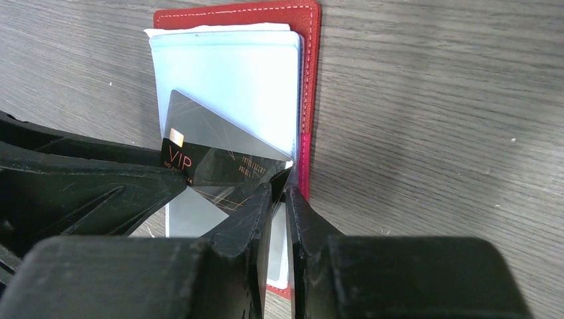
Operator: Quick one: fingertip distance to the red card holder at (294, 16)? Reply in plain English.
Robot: Straight-line range from the fingertips to the red card holder at (294, 16): 8.5cm.
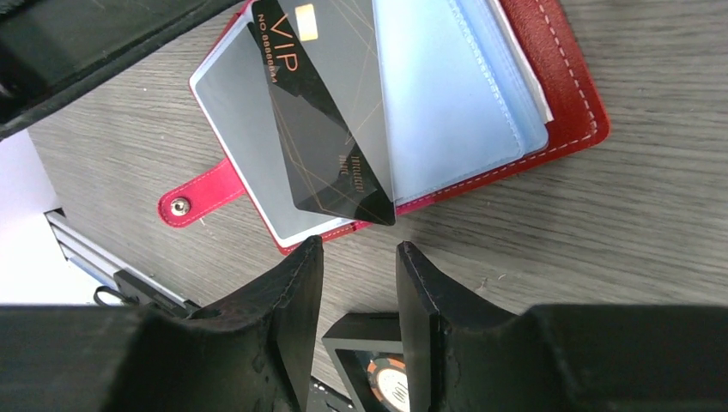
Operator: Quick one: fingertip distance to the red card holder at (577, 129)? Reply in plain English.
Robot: Straight-line range from the fingertips to the red card holder at (577, 129): 8.7cm.
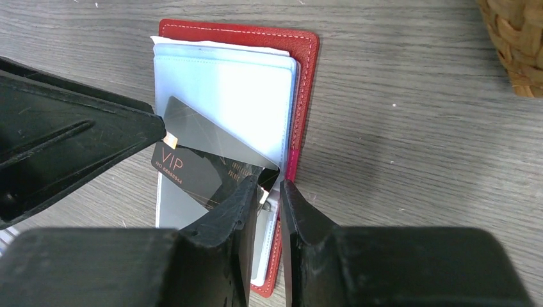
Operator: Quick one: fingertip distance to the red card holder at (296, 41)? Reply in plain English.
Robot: Straight-line range from the fingertips to the red card holder at (296, 41): 7.5cm.
